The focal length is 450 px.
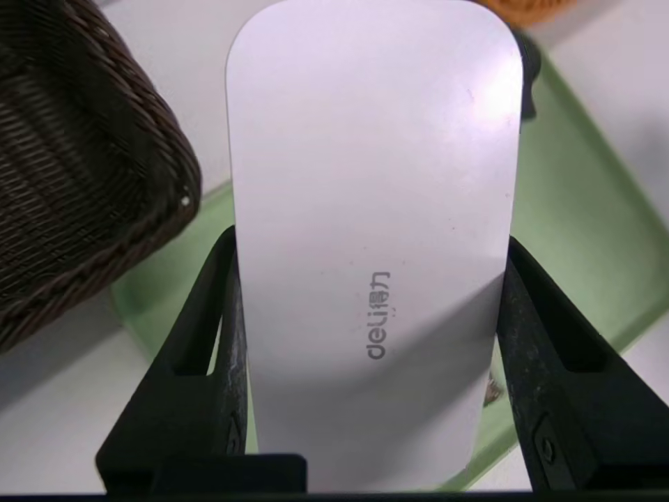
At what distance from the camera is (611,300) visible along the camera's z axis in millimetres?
358

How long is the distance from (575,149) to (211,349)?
37.4 cm

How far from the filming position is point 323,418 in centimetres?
12.2

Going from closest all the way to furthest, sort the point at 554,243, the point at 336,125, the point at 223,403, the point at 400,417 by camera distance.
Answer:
the point at 223,403 < the point at 336,125 < the point at 400,417 < the point at 554,243

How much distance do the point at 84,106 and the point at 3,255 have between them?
4.47 inches

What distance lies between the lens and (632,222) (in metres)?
0.371

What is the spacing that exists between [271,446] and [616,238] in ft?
1.156

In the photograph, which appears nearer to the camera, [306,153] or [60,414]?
[306,153]

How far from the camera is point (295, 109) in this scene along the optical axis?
0.320 feet

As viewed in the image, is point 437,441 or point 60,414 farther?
point 60,414

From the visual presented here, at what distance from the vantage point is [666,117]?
39.3 centimetres

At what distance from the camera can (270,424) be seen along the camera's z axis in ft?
0.400

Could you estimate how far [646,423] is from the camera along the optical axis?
0.075m

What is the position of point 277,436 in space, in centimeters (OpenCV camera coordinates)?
(-1.6, 5.1, 12.3)

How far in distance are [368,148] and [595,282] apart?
1.080 feet

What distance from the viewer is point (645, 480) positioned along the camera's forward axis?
0.229ft

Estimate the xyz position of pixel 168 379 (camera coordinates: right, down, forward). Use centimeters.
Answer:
(-3.0, 2.4, 8.2)

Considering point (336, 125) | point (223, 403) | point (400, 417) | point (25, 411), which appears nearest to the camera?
point (223, 403)

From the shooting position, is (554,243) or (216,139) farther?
(554,243)

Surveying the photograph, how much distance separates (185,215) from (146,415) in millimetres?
167

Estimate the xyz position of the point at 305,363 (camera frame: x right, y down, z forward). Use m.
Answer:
(-0.008, 0.029, 0.116)

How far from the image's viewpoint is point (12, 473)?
0.921ft

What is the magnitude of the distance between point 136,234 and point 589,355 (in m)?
0.204
